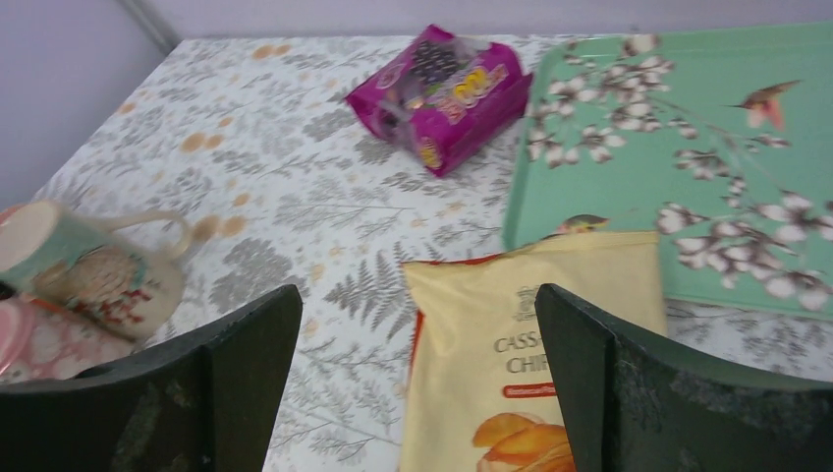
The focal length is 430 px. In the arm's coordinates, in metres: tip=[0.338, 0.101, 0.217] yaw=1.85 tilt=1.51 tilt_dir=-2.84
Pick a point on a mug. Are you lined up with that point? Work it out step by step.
Mug: at (74, 265)
Where the gripper would land if it went straight down: (490, 419)
Offset right in the image: about -0.335 m
Offset up in the image: about 0.122 m
Image right, in the arm's axes = (cos(yaw), sin(yaw)) = (cos(1.85), sin(1.85)) = (-0.276, 0.961)
Image up, in the arm's axes = (-sin(yaw), cos(yaw)) = (-0.961, -0.276)
Move = offset right * image right + offset up * image up = -0.335 * (-0.276, 0.961) + 0.122 * (-0.961, -0.276) = (-0.025, -0.356) m
New position = tip + move = (0.338, 0.101) + (-0.025, -0.356) = (0.313, -0.255) m
Length of the move = sqrt((-0.025)^2 + (-0.356)^2) = 0.357 m
Lined up (within 0.02 m)? 0.357 >= 0.02, so no
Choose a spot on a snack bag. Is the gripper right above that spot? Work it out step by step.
Snack bag: at (446, 93)
Where the gripper would land if it went straight down: (490, 419)
Offset right in the image: about -0.005 m
Offset up in the image: about 0.275 m
Image right, in the arm's axes = (cos(yaw), sin(yaw)) = (cos(1.85), sin(1.85)) = (-0.276, 0.961)
Image up, in the arm's axes = (-sin(yaw), cos(yaw)) = (-0.961, -0.276)
Move = offset right * image right + offset up * image up = -0.005 * (-0.276, 0.961) + 0.275 * (-0.961, -0.276) = (-0.263, -0.081) m
New position = tip + move = (0.338, 0.101) + (-0.263, -0.081) = (0.075, 0.020) m
Length of the move = sqrt((-0.263)^2 + (-0.081)^2) = 0.275 m
Lined up (within 0.02 m)? 0.275 >= 0.02, so no
